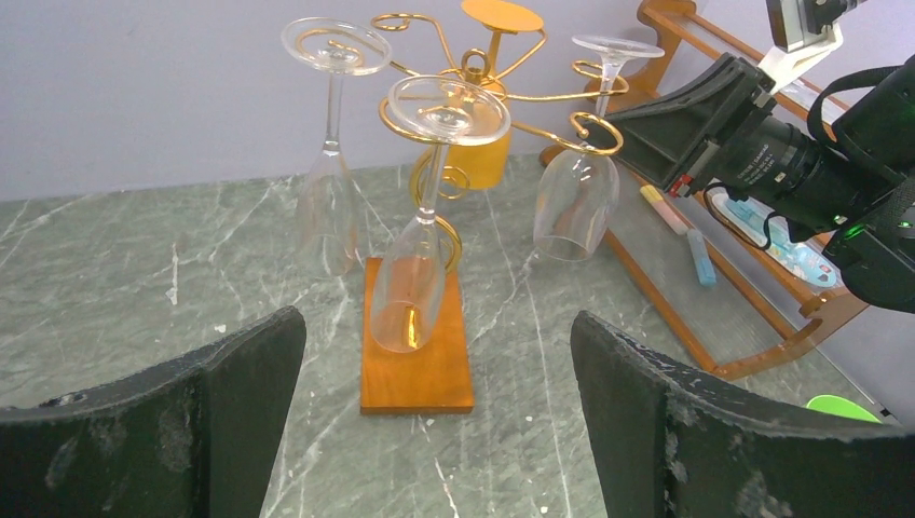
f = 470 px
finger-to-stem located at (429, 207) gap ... 6.8 inches
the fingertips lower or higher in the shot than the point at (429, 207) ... lower
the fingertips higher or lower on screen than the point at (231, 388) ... higher
